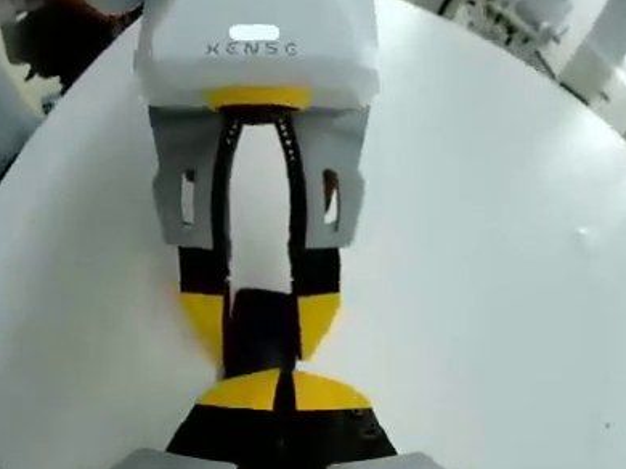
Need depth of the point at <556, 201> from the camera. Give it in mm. 346 millimetres
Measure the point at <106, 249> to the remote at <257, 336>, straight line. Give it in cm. 11.0 centimetres
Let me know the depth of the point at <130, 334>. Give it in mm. 169 millimetres
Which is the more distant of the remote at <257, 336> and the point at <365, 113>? the remote at <257, 336>
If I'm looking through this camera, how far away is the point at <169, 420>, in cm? 15.5 centimetres
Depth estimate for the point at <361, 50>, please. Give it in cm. 6.7 centimetres
